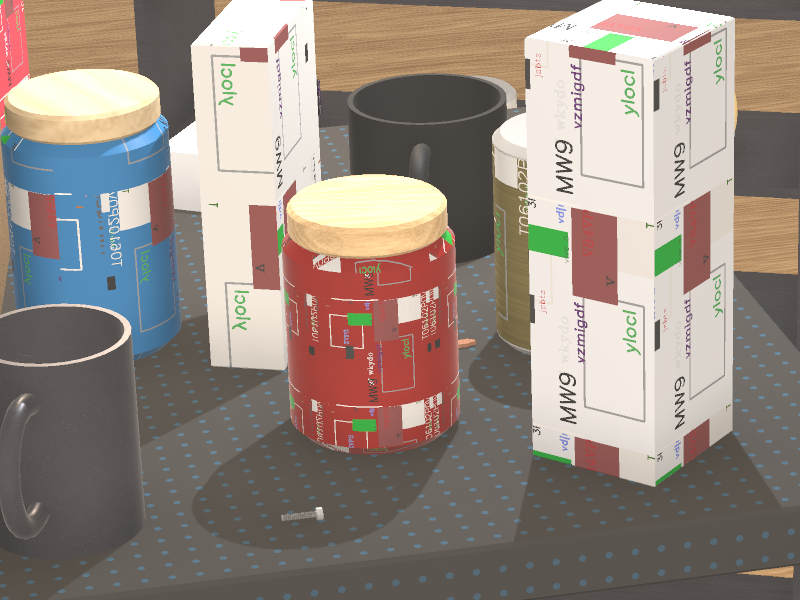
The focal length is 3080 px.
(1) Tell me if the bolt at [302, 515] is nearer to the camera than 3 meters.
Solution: Yes
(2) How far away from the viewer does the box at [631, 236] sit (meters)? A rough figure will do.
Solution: 1.4 meters
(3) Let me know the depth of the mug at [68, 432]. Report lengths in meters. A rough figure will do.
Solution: 1.3 meters
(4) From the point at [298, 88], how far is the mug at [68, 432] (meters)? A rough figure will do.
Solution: 0.3 meters
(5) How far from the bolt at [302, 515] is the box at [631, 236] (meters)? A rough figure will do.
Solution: 0.2 meters
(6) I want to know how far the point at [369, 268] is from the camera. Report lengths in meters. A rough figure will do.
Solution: 1.4 meters
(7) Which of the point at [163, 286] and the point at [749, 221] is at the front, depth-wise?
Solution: The point at [163, 286]
